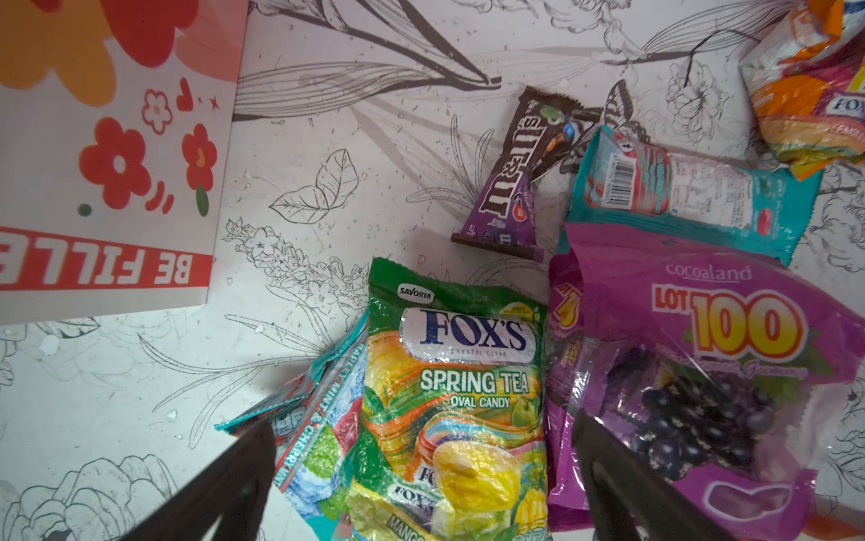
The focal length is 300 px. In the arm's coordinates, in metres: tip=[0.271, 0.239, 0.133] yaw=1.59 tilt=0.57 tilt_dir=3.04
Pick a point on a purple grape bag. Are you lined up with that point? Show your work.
Purple grape bag: at (704, 352)
Spot straight below the gripper: (415, 374)
Offset right in the picture ≈ 0.136 m
Offset up in the picture ≈ 0.017 m
Picture right, in the arm's axes = (cos(yaw), sin(yaw)) = (cos(1.59), sin(1.59)) = (-0.019, 1.000)
Picture up, in the arm's axes = (-sin(yaw), cos(yaw)) = (-1.000, -0.019)
Move = offset right · picture right + offset up · picture up = 0.136 · (-0.019, 1.000) + 0.017 · (-1.000, -0.019) = (-0.020, 0.136) m
Goal = tip + move = (0.271, 0.239) + (-0.020, 0.136) = (0.251, 0.375) m
Length of the move = √((-0.020)² + 0.136²) = 0.137 m
Lined up (within 0.02 m)? 0.137 ≥ 0.02, so no
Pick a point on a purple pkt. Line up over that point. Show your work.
Purple pkt: at (500, 224)
Spot straight below the gripper: (415, 374)
Offset right in the picture ≈ 0.056 m
Offset up in the picture ≈ 0.087 m
Picture right, in the arm's axes = (cos(yaw), sin(yaw)) = (cos(1.59), sin(1.59)) = (-0.019, 1.000)
Picture up, in the arm's axes = (-sin(yaw), cos(yaw)) = (-1.000, -0.019)
Move = offset right · picture right + offset up · picture up = 0.056 · (-0.019, 1.000) + 0.087 · (-1.000, -0.019) = (-0.088, 0.054) m
Goal = tip + move = (0.271, 0.239) + (-0.088, 0.054) = (0.183, 0.293) m
Length of the move = √((-0.088)² + 0.054²) = 0.103 m
Lined up before moving (within 0.02 m)? 0.103 ≥ 0.02, so no
